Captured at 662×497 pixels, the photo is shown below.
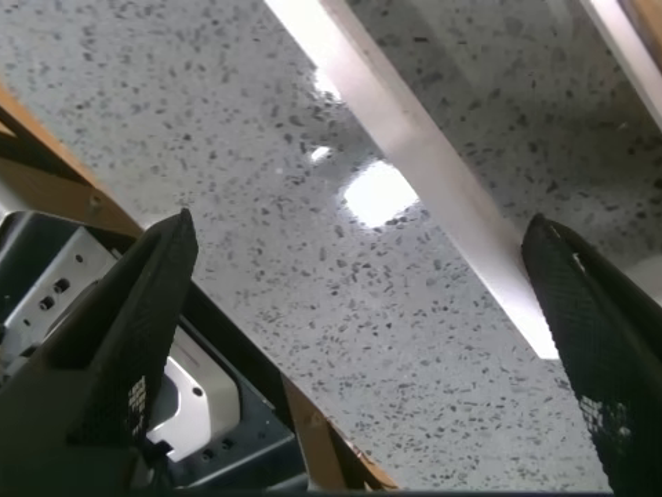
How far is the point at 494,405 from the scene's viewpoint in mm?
187

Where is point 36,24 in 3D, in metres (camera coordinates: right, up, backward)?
(-0.114, 0.086, -0.170)

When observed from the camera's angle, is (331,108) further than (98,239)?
No

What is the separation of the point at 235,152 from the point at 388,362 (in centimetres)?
10.8

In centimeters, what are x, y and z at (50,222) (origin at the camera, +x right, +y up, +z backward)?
(-17.6, 1.6, -27.7)

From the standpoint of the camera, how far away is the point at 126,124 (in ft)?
0.587

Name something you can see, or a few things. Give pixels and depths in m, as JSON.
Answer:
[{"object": "white handle bar", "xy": [439, 193], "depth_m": 0.118}]

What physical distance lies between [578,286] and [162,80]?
0.151 metres

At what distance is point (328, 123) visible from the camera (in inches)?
5.99

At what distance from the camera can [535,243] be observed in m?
0.115

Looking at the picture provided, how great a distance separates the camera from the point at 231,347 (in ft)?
1.021

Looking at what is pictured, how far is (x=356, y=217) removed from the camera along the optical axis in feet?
0.545

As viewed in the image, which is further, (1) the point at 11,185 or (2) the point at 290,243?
(1) the point at 11,185

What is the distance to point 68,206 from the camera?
284 mm

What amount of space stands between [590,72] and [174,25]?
131 mm

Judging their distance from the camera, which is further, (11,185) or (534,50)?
(11,185)

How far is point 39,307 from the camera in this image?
32.6 cm

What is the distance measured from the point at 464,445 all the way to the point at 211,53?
0.638 feet
